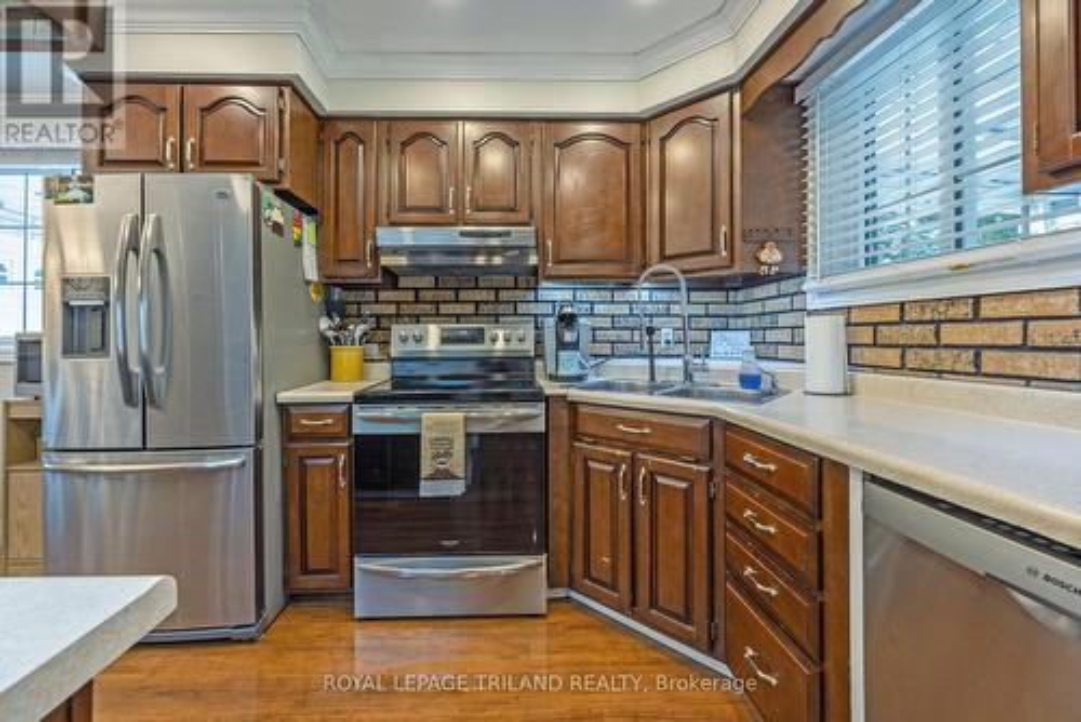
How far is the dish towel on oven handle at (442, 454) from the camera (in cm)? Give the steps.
Edge pixels: (442, 411), (441, 497)
Real size ≈ 34.0 cm
Size in the image = √((442 − 441)² + (497 − 411)²) = 86 px
Focal length ≈ 570 px
Distance from the camera = focal length × real size / size in the image = 570 × 34.0 / 86 = 225.3 cm
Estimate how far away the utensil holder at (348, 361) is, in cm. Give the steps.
Edge pixels: (346, 345), (346, 382)
Real size ≈ 18.4 cm
Size in the image = 382 − 345 = 37 px
Distance from the camera = focal length × real size / size in the image = 570 × 18.4 / 37 = 283.5 cm
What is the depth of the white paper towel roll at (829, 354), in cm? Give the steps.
Edge pixels: (825, 313), (825, 395)
Real size ≈ 27.8 cm
Size in the image = 395 − 313 = 82 px
Distance from the camera = focal length × real size / size in the image = 570 × 27.8 / 82 = 193.2 cm
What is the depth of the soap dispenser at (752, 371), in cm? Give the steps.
Edge pixels: (751, 346), (751, 391)
Real size ≈ 17.9 cm
Size in the image = 391 − 346 = 45 px
Distance from the camera = focal length × real size / size in the image = 570 × 17.9 / 45 = 226.7 cm
